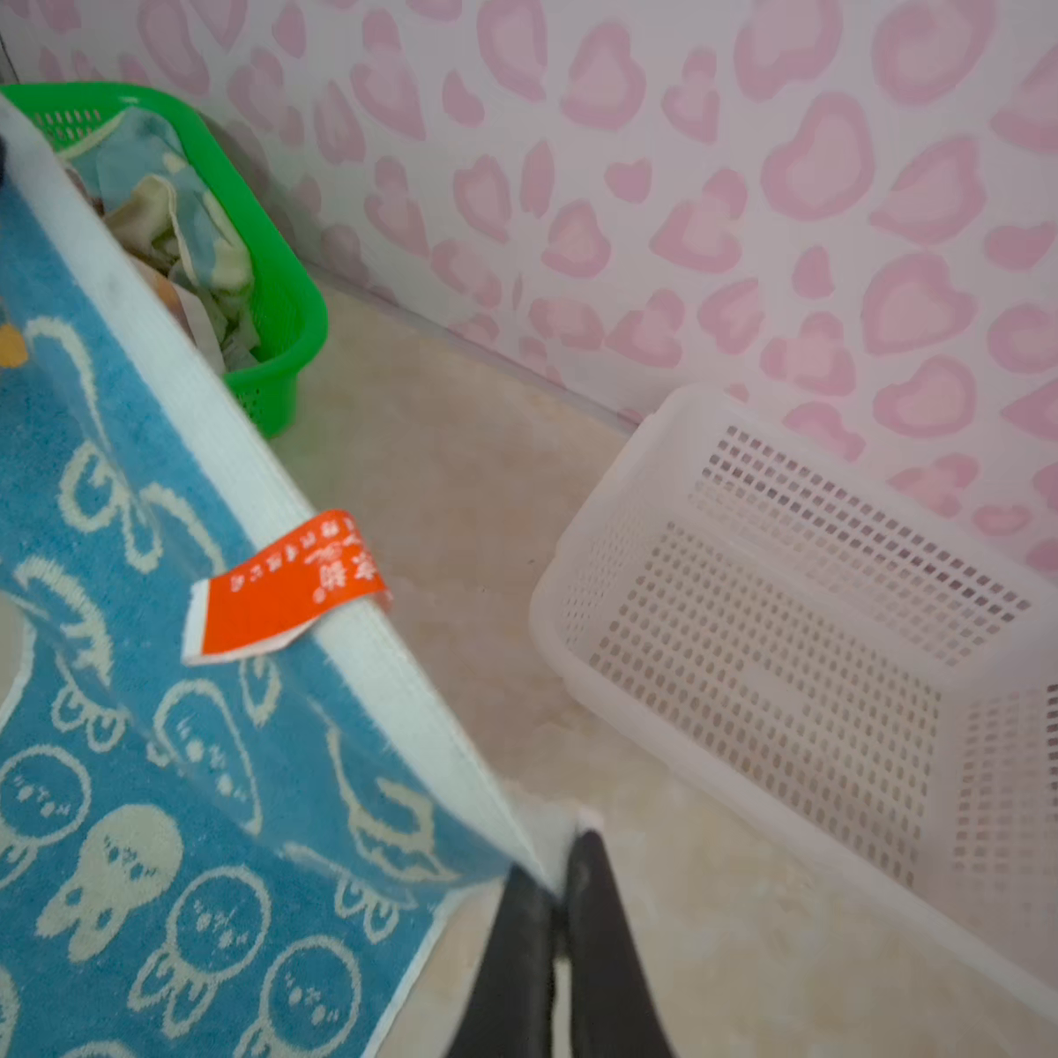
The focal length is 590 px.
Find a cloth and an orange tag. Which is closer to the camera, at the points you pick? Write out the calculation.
Cloth: pixel (164, 214), depth ≈ 46.2 cm
Orange tag: pixel (257, 604), depth ≈ 11.4 cm
Comparison: 11.4 < 46.2
Closer to the camera: orange tag
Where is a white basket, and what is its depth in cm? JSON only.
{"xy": [845, 666], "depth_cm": 46.8}
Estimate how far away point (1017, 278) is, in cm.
39.6
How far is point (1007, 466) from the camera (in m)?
0.485
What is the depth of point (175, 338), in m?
0.128
